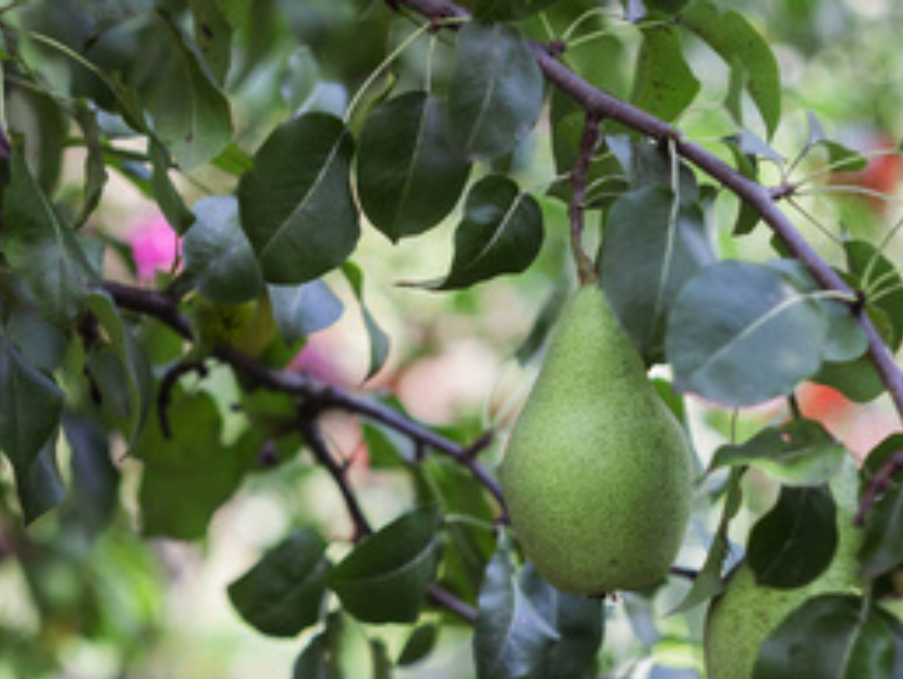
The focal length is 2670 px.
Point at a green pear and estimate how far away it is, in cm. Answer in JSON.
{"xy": [596, 460], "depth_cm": 81.7}
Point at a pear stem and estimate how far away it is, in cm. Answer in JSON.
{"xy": [582, 194], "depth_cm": 82.9}
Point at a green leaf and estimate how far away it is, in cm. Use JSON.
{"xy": [754, 334], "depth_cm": 73.7}
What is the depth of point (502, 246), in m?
0.875
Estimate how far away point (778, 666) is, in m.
0.767
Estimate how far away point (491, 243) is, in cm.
87.3
